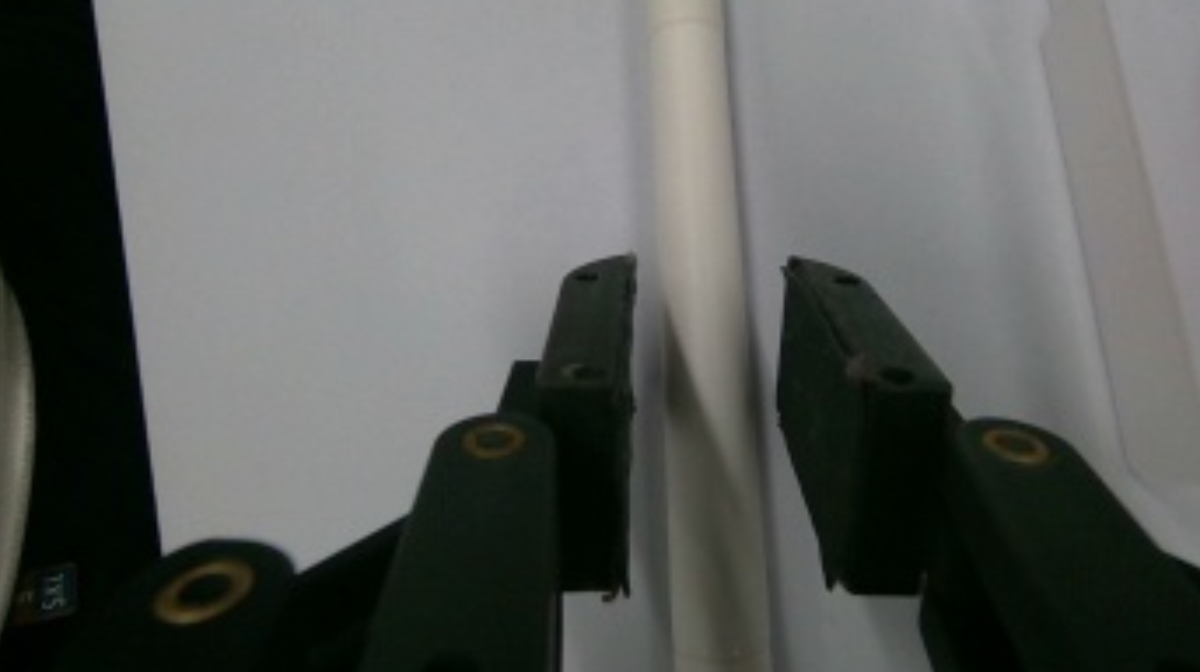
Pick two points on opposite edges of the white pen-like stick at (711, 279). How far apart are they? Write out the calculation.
Real size: about 1.3 cm
Opposite edges: (658, 283), (746, 278)
Size in the image = sqrt((746 - 658)^2 + (283 - 278)^2) = 88 px
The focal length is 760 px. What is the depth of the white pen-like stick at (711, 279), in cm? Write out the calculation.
Distance = focal length * real size / size in the image = 760 * 1.3 / 88 = 11.2 cm
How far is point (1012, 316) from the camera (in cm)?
11.6
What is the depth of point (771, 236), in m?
0.122
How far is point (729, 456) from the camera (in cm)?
10.6
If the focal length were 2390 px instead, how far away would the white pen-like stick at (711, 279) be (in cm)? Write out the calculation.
Distance = focal length * real size / size in the image = 2390 * 1.3 / 88 = 35.3 cm
